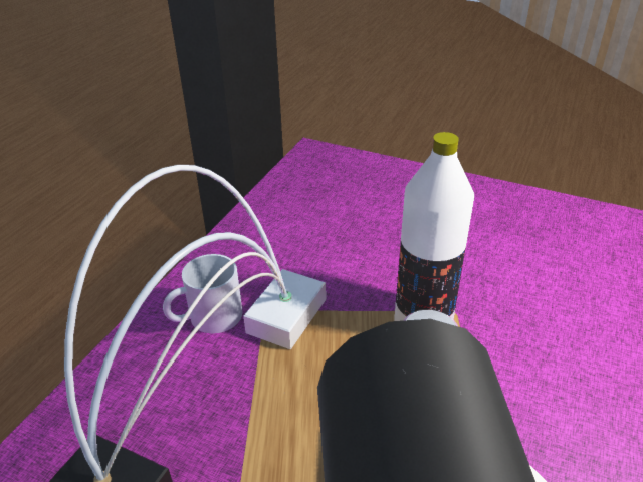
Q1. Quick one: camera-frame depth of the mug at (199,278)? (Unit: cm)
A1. Approximately 93.1 centimetres.

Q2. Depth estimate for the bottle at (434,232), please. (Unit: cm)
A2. Approximately 76.4 centimetres.

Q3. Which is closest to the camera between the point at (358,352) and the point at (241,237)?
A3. The point at (358,352).

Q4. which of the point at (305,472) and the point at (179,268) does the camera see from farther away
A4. The point at (179,268).

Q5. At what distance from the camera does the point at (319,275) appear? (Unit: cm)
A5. Approximately 100.8 centimetres.

